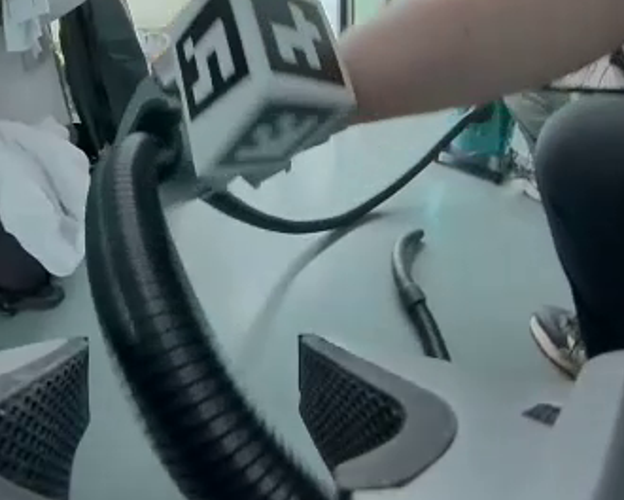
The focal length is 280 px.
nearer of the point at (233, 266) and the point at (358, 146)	point at (233, 266)
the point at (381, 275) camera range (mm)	723
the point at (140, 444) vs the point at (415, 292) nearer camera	point at (140, 444)
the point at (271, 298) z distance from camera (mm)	632
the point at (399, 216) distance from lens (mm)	935
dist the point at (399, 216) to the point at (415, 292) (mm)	336
